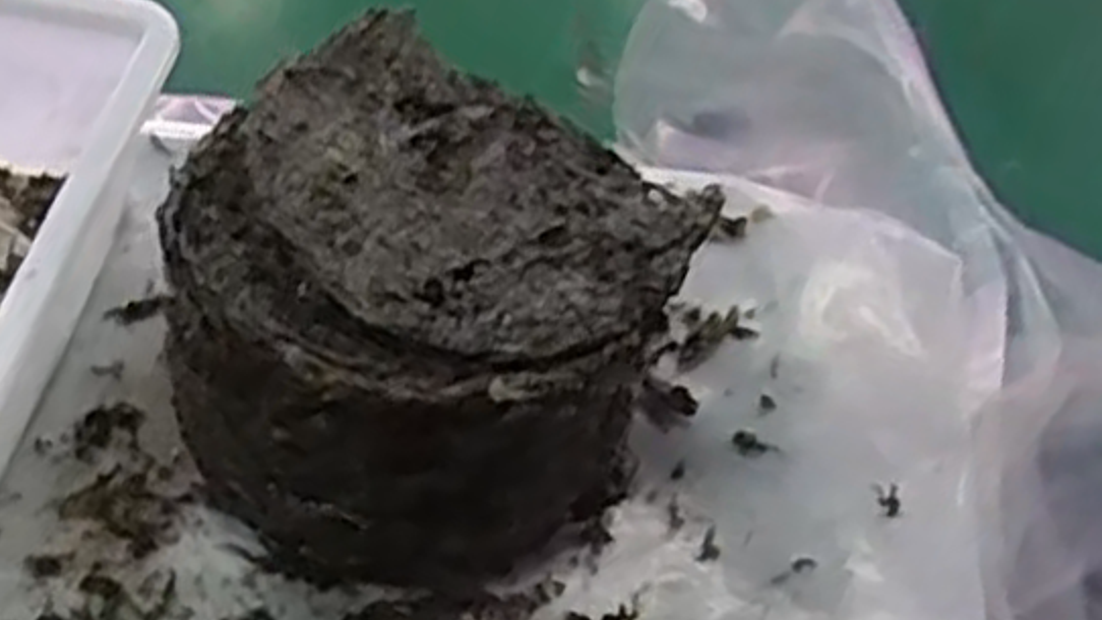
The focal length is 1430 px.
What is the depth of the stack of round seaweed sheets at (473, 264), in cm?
63.0
